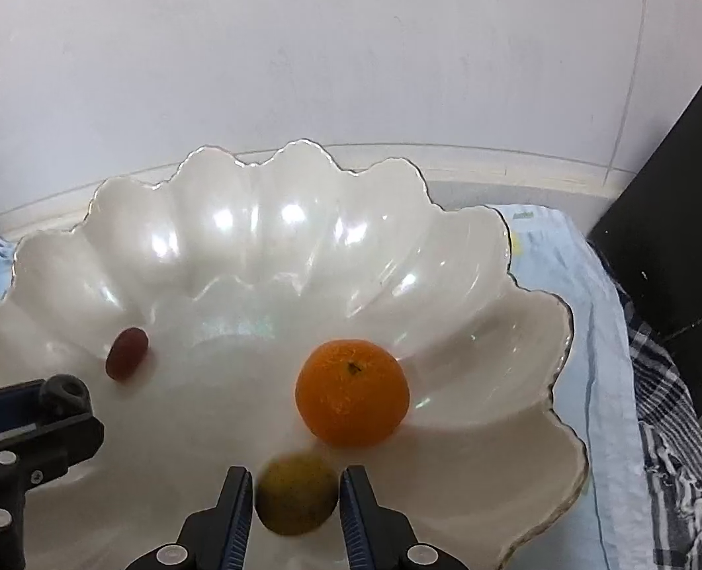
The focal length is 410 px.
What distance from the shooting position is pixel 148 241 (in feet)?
0.768

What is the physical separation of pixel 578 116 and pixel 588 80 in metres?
0.031

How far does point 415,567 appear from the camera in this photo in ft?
0.211

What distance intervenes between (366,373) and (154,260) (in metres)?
0.160

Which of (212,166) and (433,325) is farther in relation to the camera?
(212,166)

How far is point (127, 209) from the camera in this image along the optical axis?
8.93 inches

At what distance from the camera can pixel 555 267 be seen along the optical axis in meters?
0.229

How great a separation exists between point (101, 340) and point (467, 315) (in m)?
0.200

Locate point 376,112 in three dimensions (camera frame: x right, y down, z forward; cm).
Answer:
(2.0, -11.5, 25.2)

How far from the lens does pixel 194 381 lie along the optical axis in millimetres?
193

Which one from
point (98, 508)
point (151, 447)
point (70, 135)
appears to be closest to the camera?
point (98, 508)

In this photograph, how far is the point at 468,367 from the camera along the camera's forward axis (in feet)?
0.555

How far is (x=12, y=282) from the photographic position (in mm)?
175

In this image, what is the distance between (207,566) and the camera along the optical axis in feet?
0.200

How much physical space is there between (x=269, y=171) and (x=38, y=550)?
23.8 cm

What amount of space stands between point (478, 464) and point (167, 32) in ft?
0.901

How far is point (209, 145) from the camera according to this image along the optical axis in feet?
0.838

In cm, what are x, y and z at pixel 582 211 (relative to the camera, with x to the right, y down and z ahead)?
(18.5, -6.6, 28.7)

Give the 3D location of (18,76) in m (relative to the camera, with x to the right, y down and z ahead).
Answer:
(-0.211, -0.160, 0.182)

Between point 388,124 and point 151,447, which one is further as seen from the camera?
point 388,124

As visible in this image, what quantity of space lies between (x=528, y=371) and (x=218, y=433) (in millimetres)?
139

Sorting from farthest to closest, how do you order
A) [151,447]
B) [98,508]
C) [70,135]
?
[70,135] > [151,447] > [98,508]

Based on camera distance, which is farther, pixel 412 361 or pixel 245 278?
pixel 245 278
